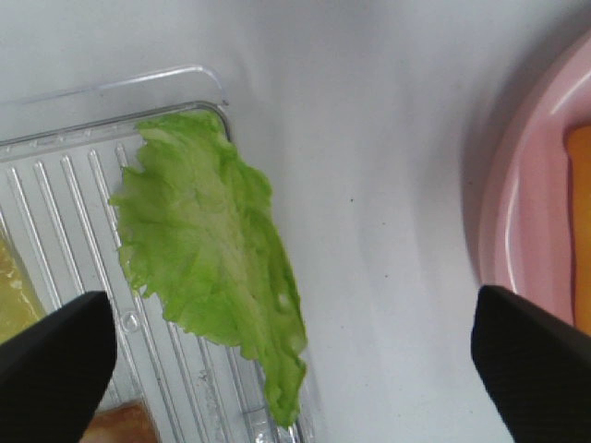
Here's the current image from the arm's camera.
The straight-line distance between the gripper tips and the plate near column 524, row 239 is 13.5 cm.
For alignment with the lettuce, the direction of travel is left.
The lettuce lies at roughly 17.8 cm from the camera.
